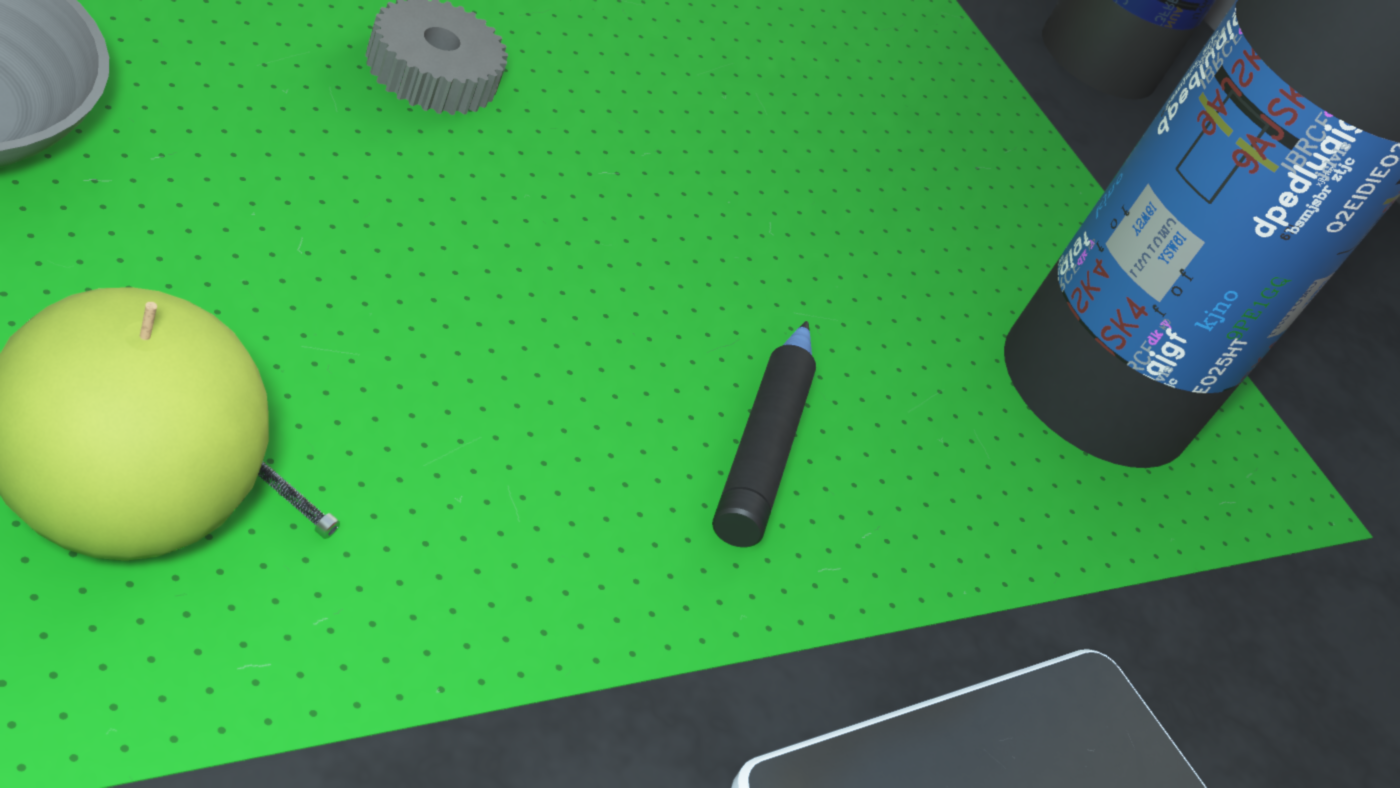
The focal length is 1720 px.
The bolt at pixel <300, 502> is at a depth of 45.4 cm.
Straight-line distance, the marker at pixel <766, 443> to the bolt at pixel <300, 502>: 14.2 cm.
The range from the camera to the marker at pixel <766, 443> is 51.8 cm.
In this image, the gear at pixel <436, 55> is behind the spot at <250, 496> by roughly 13.8 cm.
Between the spot at <79, 318> and the spot at <1082, 685>, the one more in the foreground is the spot at <79, 318>.
